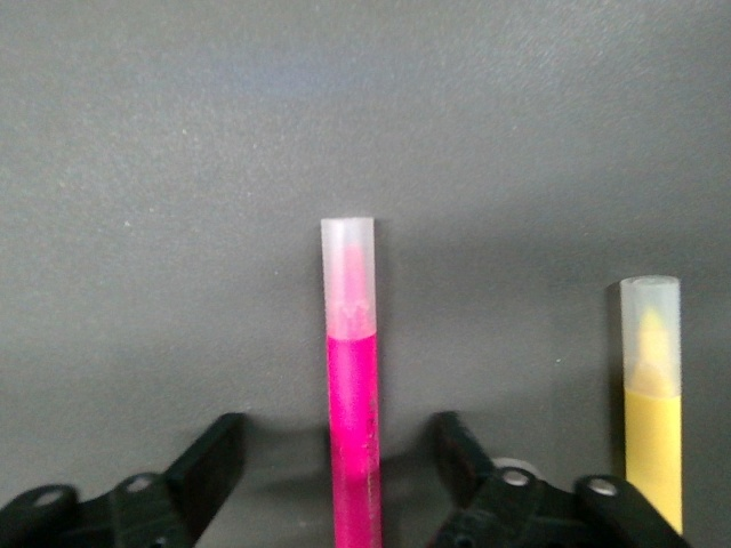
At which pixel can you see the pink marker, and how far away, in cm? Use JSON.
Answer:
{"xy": [351, 388], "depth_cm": 13.3}

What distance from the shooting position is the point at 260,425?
0.147 m

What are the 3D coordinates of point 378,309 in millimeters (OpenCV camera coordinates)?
(3, 10, 141)

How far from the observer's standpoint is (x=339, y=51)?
0.128 m

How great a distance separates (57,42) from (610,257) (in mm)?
177

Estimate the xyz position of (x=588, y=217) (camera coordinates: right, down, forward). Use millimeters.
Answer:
(67, -19, 135)

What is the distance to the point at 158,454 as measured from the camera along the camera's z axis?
149mm

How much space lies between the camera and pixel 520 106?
0.426 feet

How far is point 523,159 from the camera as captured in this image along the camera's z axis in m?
0.132

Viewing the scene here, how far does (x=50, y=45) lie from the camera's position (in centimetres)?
12.8

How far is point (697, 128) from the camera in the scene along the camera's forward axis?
130mm

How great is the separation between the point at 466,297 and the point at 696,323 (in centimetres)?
7.4

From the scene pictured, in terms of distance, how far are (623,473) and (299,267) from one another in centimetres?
12.8

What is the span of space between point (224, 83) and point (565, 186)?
0.349 feet

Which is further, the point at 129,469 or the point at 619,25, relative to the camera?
the point at 129,469

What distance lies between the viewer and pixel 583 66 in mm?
128
